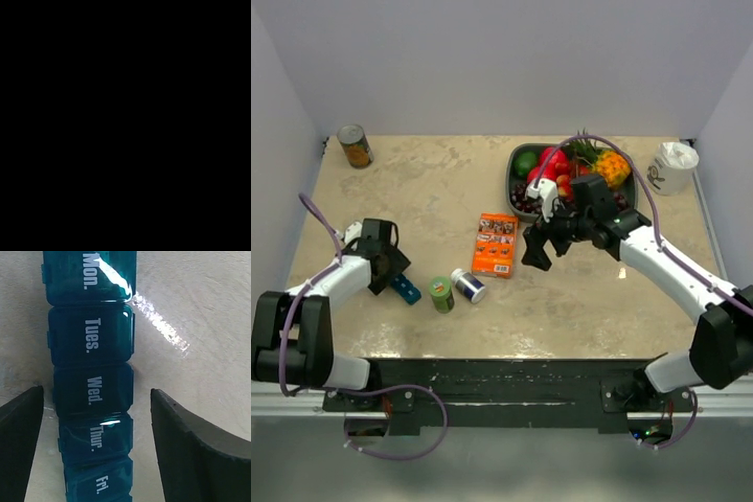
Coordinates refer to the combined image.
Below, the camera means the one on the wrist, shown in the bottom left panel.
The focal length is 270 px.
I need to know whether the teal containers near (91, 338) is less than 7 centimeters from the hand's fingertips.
yep
